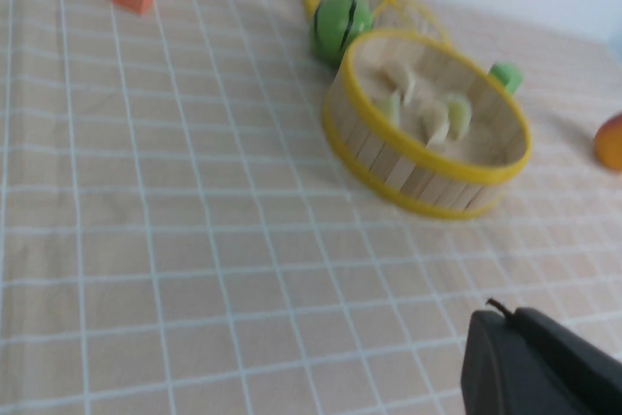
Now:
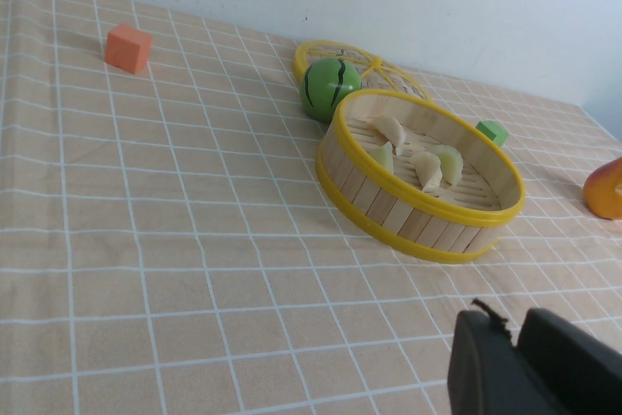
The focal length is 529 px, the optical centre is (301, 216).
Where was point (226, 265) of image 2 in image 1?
[230, 224]
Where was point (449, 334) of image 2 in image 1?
[443, 296]
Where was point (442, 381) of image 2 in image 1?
[432, 342]
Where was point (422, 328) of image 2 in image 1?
[416, 287]
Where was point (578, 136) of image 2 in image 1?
[599, 80]
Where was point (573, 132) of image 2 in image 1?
[593, 75]
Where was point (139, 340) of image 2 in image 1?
[145, 300]
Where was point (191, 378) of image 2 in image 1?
[193, 337]
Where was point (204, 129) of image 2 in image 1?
[211, 76]
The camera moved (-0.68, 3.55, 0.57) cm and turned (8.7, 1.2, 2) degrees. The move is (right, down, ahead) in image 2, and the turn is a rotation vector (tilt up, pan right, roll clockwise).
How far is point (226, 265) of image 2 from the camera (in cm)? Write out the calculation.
In image 1: (230, 224)
Lens distortion: small
With the camera's turn undone = (230, 224) rotated by (-8.7, -1.2, -2) degrees = (219, 308)
Disparity in y = 308 - 265 = 43 px
Pixels from centre = 308 - 216 = 92 px
Depth = (focal length * move down - pixels from centre * move ahead) / disparity = (529 * 3.55 - 92 * 0.57) / 43 = (1877.95 - 52.44) / 43 = 1825.51 / 43 = 42.5 cm
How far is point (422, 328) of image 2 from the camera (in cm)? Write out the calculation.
In image 1: (416, 287)
Lens distortion: small
With the camera's turn undone = (416, 287) rotated by (-8.7, -1.2, -2) degrees = (412, 367)
Disparity in y = 367 - 328 = 39 px
Pixels from centre = 367 - 216 = 151 px
Depth = (focal length * move down - pixels from centre * move ahead) / disparity = (529 * 3.55 - 151 * 0.57) / 39 = (1877.95 - 86.07) / 39 = 1791.88 / 39 = 45.9 cm
